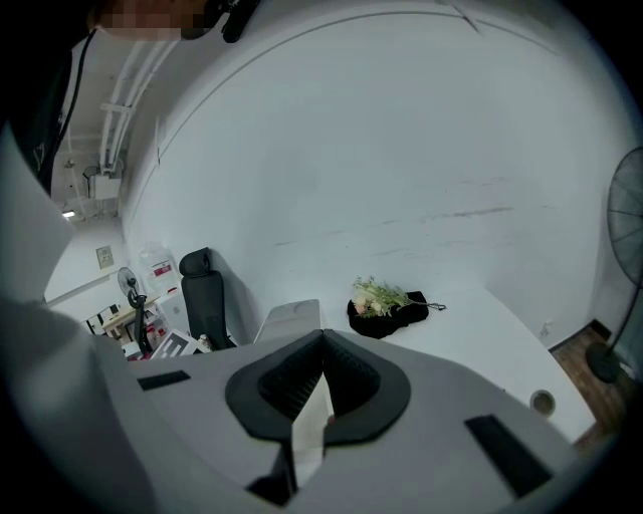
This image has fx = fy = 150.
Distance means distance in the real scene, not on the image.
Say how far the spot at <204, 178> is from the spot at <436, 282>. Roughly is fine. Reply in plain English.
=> Best guess: 136 centimetres.
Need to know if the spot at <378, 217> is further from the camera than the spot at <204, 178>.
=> no
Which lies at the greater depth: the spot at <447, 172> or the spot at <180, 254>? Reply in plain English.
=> The spot at <180, 254> is farther.
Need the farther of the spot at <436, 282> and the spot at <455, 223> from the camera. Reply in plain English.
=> The spot at <436, 282> sits farther back.
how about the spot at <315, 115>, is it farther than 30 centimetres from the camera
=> yes
